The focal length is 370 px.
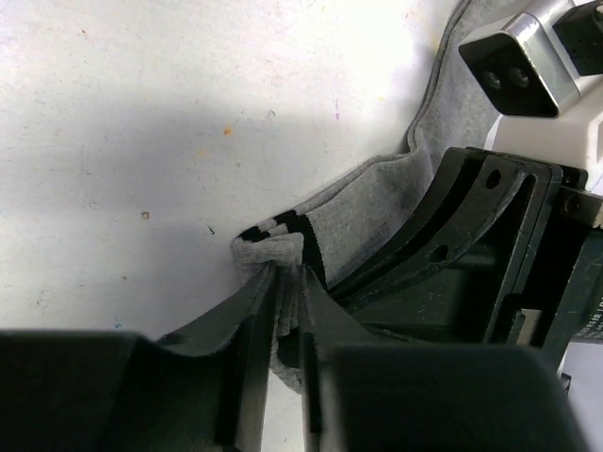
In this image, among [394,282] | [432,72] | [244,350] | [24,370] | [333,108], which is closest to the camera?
[24,370]

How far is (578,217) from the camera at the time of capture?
0.12 meters

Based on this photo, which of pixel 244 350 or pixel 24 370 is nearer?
pixel 24 370

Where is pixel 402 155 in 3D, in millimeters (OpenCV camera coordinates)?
(56, -40, 201)

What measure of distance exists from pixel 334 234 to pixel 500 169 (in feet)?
0.25

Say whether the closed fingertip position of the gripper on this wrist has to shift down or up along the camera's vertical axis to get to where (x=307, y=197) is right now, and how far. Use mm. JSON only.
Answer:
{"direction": "up", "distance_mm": 32}

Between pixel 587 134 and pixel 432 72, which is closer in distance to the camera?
pixel 587 134

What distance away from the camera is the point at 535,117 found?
0.15 metres

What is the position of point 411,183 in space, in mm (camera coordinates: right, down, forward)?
(62, -25, 207)

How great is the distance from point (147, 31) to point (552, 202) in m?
0.14

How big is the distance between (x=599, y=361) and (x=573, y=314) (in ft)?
1.86

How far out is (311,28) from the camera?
0.505 feet

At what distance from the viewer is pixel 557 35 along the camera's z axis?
0.412ft

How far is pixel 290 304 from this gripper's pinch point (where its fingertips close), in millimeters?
19

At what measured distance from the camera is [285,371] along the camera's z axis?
0.17m

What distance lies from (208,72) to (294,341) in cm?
11.1

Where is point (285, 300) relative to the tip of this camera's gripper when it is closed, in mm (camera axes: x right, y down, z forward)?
(0, 14, 11)

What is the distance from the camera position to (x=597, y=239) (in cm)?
11.9

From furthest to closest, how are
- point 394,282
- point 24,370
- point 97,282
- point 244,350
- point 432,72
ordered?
point 432,72 → point 394,282 → point 97,282 → point 244,350 → point 24,370

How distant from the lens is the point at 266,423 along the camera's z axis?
18.3 centimetres

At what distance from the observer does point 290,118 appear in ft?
0.51

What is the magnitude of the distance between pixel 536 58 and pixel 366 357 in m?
0.14

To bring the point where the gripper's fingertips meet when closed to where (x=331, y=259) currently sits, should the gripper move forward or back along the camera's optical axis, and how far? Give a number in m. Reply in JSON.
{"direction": "forward", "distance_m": 0.030}

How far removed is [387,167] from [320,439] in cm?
15.7

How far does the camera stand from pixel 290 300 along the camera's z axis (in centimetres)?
16.1

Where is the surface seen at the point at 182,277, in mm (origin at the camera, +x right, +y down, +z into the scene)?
(-45, 19, 140)
